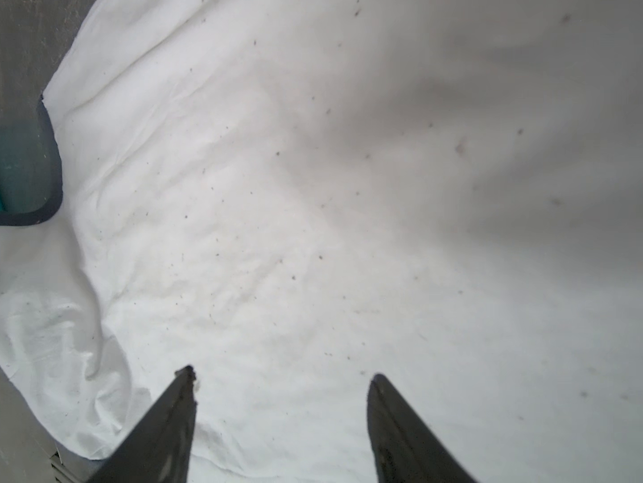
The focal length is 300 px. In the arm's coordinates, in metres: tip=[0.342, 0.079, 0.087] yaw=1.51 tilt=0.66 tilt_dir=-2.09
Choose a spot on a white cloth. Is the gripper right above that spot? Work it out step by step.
White cloth: pixel (335, 179)
Where the gripper would land: (373, 296)
Offset right in the picture ≈ -0.022 m
Offset up in the picture ≈ 0.056 m
Picture right, in the arm's axes = (cos(yaw), sin(yaw)) = (cos(1.51), sin(1.51)) = (0.061, 0.998)
Picture up, in the arm's axes = (-sin(yaw), cos(yaw)) = (-0.998, 0.061)
Move = offset right × picture right + offset up × picture up = -0.022 × (0.061, 0.998) + 0.056 × (-0.998, 0.061) = (-0.057, -0.019) m
Goal = tip + move = (0.342, 0.079) + (-0.057, -0.019) = (0.285, 0.060) m
Length of the move = √((-0.057)² + (-0.019)²) = 0.060 m
Lined up (within 0.02 m)? 0.060 ≥ 0.02, so no
